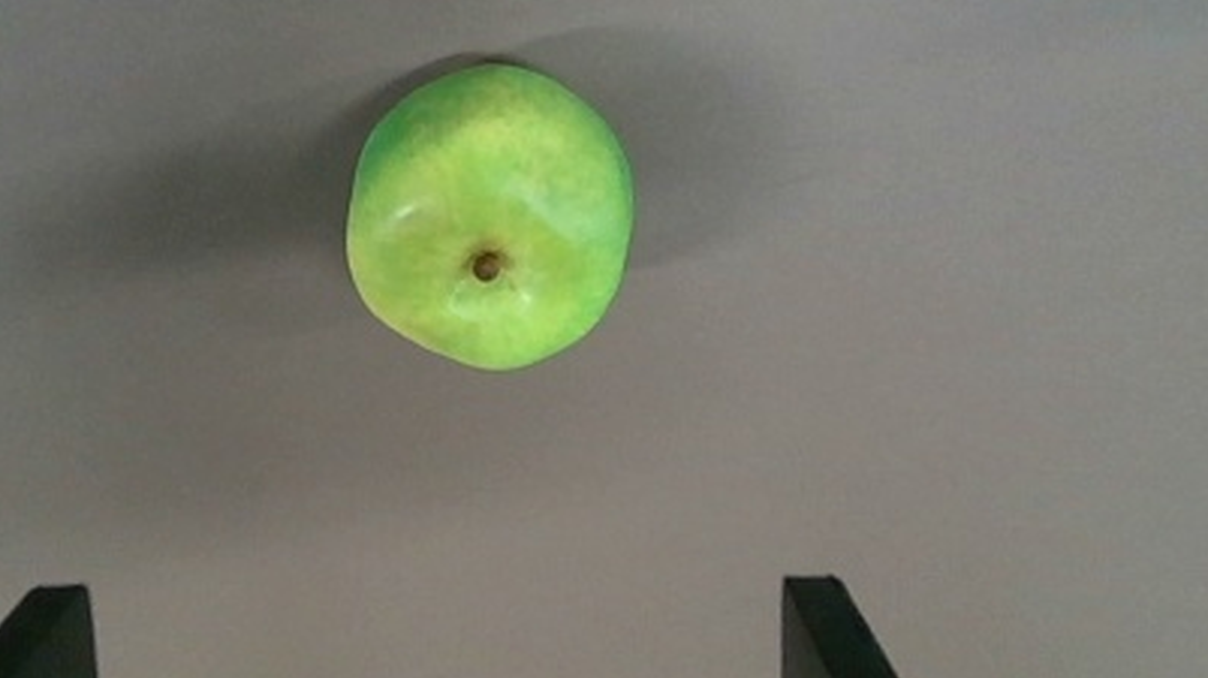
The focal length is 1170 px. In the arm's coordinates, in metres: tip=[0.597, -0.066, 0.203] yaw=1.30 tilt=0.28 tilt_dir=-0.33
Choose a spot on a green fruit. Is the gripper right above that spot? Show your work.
Green fruit: at (492, 209)
Where the gripper would land: (475, 195)
Gap right in the picture ≈ 0.004 m
Gap up in the picture ≈ -0.003 m
Picture right, in the arm's axes = (cos(yaw), sin(yaw)) = (cos(1.30), sin(1.30)) = (0.267, 0.964)
Picture up, in the arm's axes = (-sin(yaw), cos(yaw)) = (-0.964, 0.267)
Move = gap right · picture right + gap up · picture up = 0.004 · (0.267, 0.964) + (-0.003) · (-0.964, 0.267) = (0.004, 0.003) m
Target = tip + move = (0.597, -0.066) + (0.004, 0.003) = (0.601, -0.063) m
Length of the move = √(0.004² + 0.003²) = 0.005 m
Lined up (within 0.02 m)? 0.005 < 0.02, so yes
